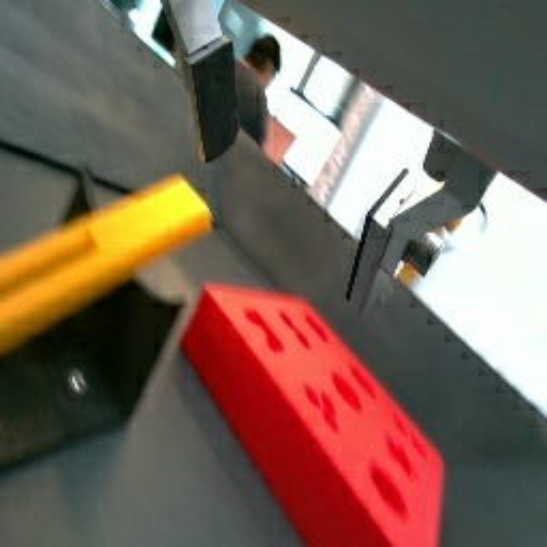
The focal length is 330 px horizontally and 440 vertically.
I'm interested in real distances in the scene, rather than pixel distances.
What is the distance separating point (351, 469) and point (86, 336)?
0.652 feet

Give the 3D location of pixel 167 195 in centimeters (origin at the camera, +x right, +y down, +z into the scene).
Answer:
(-7.1, -4.2, 23.9)

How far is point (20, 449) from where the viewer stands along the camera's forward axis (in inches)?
6.07

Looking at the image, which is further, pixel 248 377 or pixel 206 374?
pixel 206 374

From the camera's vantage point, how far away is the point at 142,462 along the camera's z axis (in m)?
0.20

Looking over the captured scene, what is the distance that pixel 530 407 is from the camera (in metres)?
0.47

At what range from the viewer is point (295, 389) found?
0.883ft

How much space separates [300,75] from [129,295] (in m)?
3.13

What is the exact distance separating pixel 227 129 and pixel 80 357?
0.483ft

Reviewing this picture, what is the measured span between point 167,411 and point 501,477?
0.44 m

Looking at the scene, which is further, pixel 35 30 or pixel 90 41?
pixel 90 41

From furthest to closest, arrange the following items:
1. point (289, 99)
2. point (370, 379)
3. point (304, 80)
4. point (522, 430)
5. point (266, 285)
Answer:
point (304, 80) → point (289, 99) → point (266, 285) → point (522, 430) → point (370, 379)

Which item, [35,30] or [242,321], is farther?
[35,30]

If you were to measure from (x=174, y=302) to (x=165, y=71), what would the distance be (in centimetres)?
49.8

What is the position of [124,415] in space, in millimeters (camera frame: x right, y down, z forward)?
(-89, 67, 208)

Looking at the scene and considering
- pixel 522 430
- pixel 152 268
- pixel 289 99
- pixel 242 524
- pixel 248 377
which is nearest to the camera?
pixel 242 524

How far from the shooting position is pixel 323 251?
2.002 feet

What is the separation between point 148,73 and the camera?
0.55 meters

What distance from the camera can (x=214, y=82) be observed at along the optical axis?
0.14 m

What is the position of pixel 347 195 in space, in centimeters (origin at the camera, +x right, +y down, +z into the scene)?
(16.6, -12.2, 69.3)

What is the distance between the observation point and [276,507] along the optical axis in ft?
0.80

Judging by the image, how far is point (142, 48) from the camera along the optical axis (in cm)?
54.0

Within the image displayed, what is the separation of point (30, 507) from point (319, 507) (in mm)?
172
